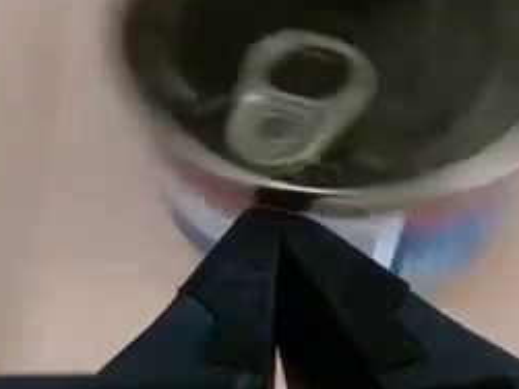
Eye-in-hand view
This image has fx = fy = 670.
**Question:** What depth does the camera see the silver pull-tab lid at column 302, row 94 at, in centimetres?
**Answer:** 12.1cm from the camera.

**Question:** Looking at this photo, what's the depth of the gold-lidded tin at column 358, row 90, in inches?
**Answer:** Roughly 4.8in.

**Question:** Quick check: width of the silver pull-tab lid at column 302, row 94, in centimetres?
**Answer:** It's about 2.2cm across.

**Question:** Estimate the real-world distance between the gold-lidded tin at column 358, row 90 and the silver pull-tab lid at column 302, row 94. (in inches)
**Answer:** roughly 0.4in

